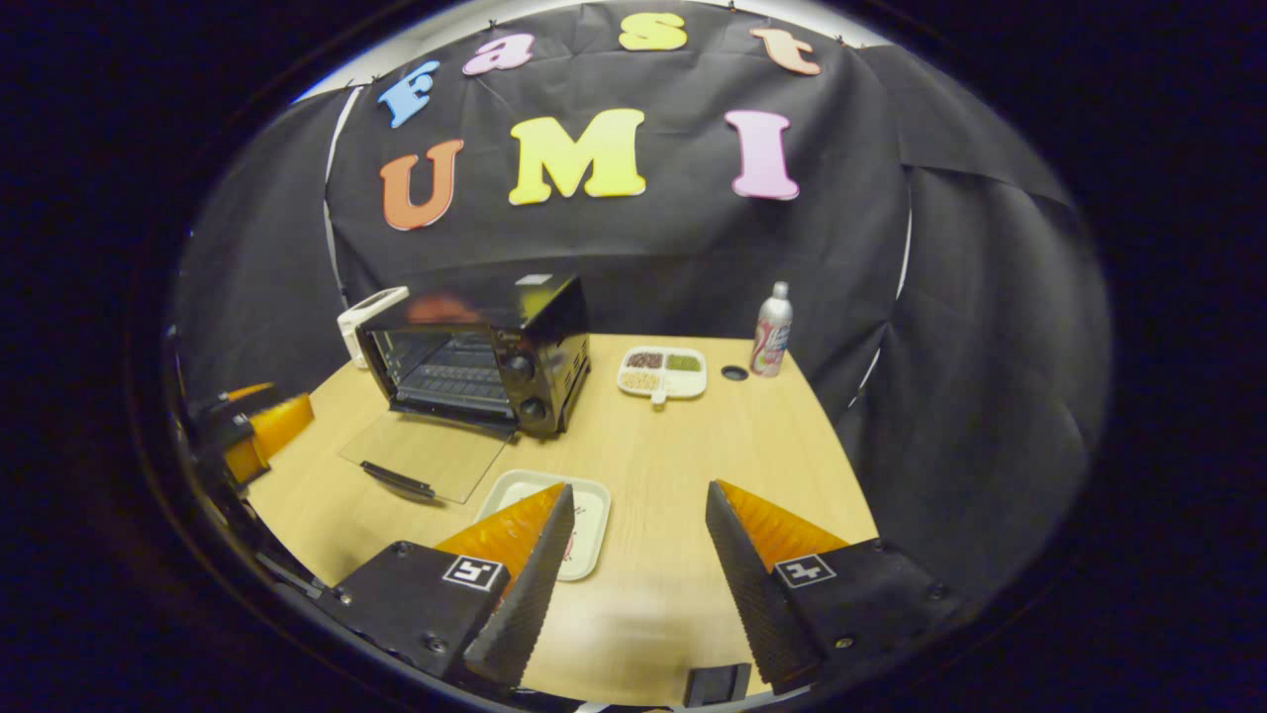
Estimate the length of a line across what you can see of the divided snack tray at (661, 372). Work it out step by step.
Real span: about 16.1 cm
Edges: (617, 375), (706, 375)
Apparent span = 706 - 617 = 89 px
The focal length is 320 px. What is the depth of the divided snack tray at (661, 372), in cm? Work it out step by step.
Distance from the camera = focal length * real span / apparent span = 320 * 16.1 / 89 = 57.9 cm
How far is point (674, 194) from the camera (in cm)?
62.3
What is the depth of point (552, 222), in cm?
68.5
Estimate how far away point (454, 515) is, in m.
0.30
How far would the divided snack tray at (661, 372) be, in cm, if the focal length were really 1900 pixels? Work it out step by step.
Distance from the camera = focal length * real span / apparent span = 1900 * 16.1 / 89 = 343.7 cm
